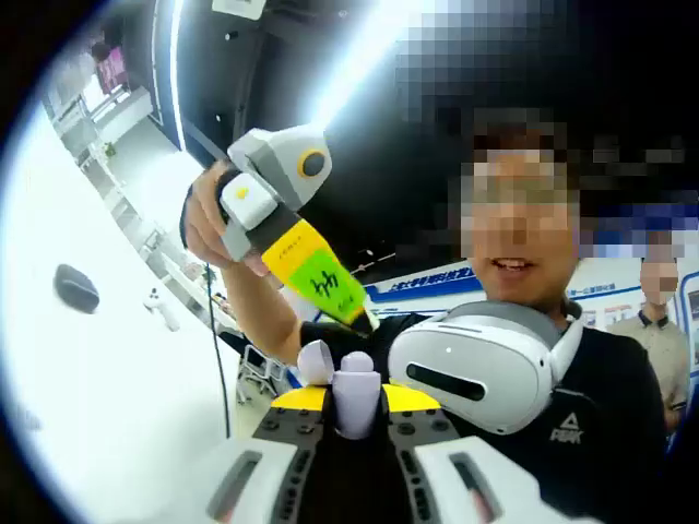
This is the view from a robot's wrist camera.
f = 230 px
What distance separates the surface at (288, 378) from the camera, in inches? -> Depth: 116.8 inches.
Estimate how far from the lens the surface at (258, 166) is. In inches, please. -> About 5.2 inches from the camera.
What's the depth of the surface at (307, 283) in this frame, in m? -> Roughly 0.117 metres.
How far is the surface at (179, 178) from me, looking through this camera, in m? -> The camera is 3.600 metres from the surface at (179, 178).
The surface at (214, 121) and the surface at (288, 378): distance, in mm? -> It comes to 4275 millimetres.
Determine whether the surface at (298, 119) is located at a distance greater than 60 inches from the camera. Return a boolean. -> True
